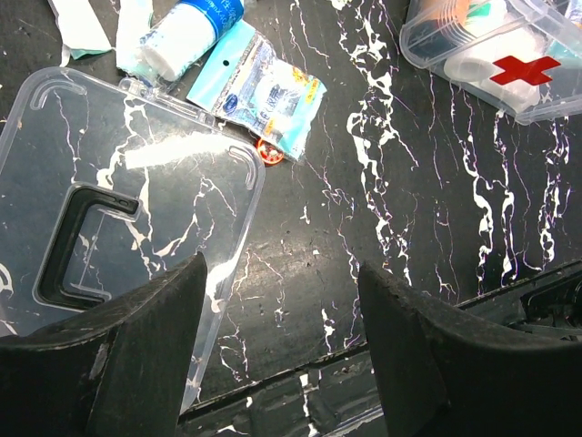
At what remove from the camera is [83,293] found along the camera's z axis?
0.231 m

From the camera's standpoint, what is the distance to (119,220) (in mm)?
257

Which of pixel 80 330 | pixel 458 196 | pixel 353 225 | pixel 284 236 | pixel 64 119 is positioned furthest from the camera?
pixel 458 196

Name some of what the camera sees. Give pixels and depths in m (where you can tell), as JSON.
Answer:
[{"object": "blue label", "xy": [216, 13], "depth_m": 0.244}, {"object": "flat blue-and-clear packet", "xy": [259, 91]}, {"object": "dark handle", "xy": [118, 206], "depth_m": 0.236}]

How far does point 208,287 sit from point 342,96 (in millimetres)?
204

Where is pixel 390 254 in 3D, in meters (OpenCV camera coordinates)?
(0.104, 0.033, 0.349)

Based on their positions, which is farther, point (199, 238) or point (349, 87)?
point (349, 87)

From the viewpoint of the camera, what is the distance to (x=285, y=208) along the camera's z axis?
0.306 meters

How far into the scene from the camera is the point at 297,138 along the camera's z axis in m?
0.289

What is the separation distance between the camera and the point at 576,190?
0.458m

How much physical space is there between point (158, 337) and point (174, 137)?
0.666 ft

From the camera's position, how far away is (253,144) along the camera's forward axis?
0.962 ft

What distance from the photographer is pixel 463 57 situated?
1.047 ft

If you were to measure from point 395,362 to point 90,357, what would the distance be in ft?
0.250

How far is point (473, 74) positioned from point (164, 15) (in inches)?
11.26

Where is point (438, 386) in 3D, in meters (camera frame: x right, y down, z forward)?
(0.031, 0.033, 0.071)

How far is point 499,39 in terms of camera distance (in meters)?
0.285

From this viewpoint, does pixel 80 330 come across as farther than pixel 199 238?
No
